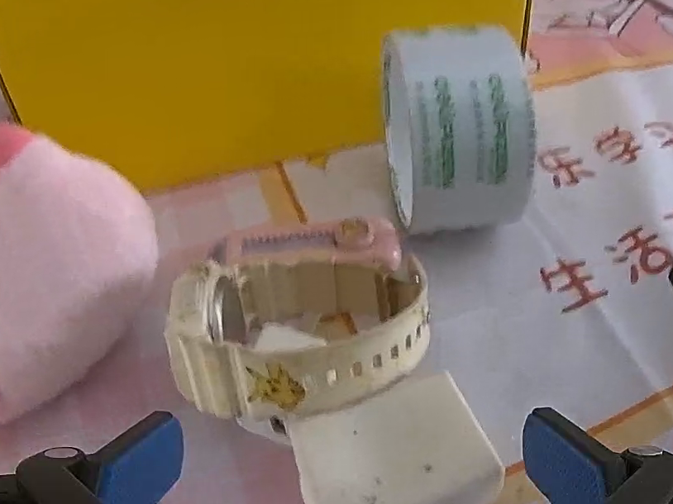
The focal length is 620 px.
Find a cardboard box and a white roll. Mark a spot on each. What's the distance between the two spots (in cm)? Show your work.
Cardboard box: pixel (194, 25), depth: about 22.7 cm
White roll: pixel (460, 126), depth: about 20.1 cm
Difference across the image: about 11.1 cm
Depth difference = 22.7 - 20.1 = 2.6 cm
Straight-line distance = sqrt(difference across the image^2 + depth difference^2) = sqrt(11.1^2 + 2.6^2) = 11.4 cm
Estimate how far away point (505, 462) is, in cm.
19.1
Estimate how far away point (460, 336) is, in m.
0.225
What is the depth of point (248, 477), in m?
0.191
